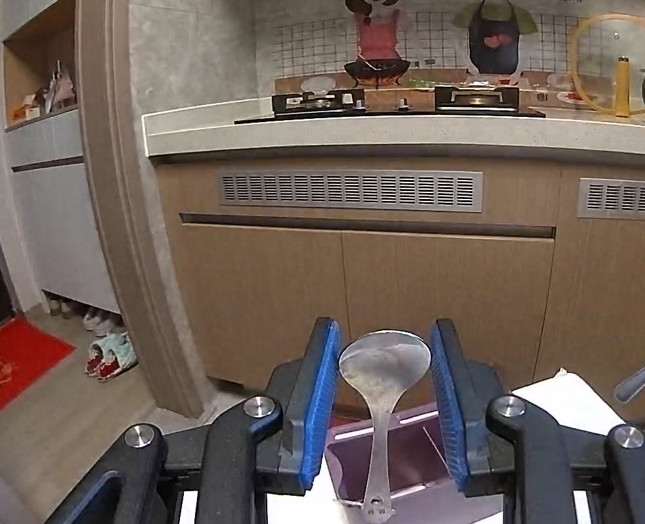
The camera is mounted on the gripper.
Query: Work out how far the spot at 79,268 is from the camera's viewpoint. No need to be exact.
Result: 158 cm
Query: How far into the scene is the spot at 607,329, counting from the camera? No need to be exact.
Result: 72 cm
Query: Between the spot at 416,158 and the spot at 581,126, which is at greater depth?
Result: the spot at 416,158
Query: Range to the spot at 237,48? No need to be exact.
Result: 124 cm
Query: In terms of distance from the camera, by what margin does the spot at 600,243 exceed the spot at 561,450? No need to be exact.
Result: 60 cm
